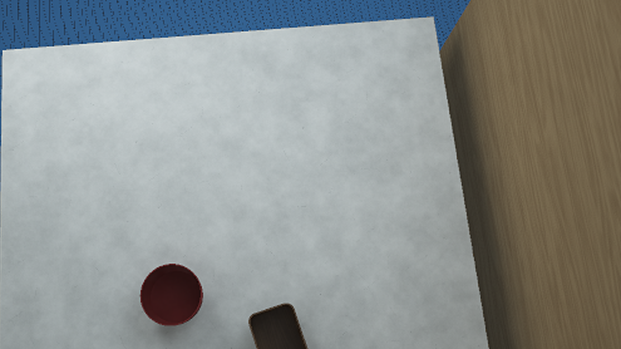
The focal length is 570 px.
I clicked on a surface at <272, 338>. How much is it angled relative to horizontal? 0°
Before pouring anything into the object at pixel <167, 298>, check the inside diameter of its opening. 11.8 centimetres
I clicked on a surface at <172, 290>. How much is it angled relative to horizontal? 0°
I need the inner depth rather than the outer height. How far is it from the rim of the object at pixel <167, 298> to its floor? 6.6 centimetres
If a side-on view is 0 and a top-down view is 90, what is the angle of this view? 73°
